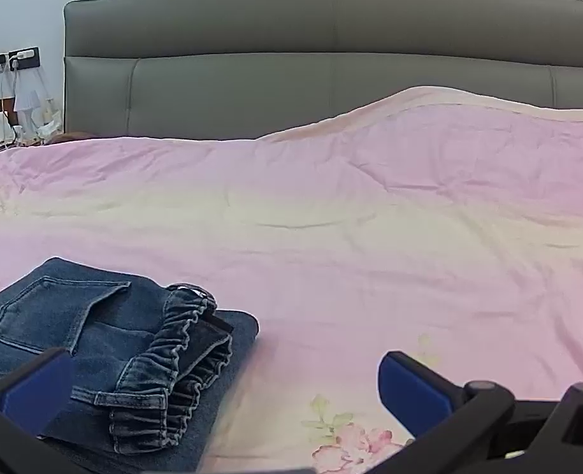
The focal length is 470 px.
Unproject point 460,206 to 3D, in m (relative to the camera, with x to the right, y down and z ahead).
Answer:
(0.274, -0.049, 0.735)

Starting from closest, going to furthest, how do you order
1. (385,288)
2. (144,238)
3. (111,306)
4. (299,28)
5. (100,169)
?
1. (111,306)
2. (385,288)
3. (144,238)
4. (100,169)
5. (299,28)

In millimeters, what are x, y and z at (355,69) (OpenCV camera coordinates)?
(172, -428, 1160)

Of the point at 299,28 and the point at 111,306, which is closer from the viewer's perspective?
the point at 111,306

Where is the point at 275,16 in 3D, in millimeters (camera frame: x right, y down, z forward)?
(-32, -602, 1202)

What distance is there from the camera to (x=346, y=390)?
386 mm

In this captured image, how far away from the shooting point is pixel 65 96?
1441 millimetres

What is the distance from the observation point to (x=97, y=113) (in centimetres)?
139.1

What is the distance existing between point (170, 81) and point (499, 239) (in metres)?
1.041

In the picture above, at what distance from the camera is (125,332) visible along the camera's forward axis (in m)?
0.378

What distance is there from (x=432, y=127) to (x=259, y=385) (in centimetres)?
70.2

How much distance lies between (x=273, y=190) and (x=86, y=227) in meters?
0.326

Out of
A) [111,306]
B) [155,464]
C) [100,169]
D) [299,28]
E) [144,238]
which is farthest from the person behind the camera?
[299,28]

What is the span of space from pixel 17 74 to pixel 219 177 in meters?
1.267

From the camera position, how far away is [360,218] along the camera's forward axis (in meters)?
0.722

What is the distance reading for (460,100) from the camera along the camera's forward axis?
972 mm

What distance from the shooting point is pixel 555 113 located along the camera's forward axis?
35.19 inches

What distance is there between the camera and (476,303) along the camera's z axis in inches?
19.99

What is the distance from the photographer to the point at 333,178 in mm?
867

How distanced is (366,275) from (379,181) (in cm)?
31.2

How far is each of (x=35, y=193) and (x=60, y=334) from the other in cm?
60.5

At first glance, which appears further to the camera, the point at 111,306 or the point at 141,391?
the point at 111,306
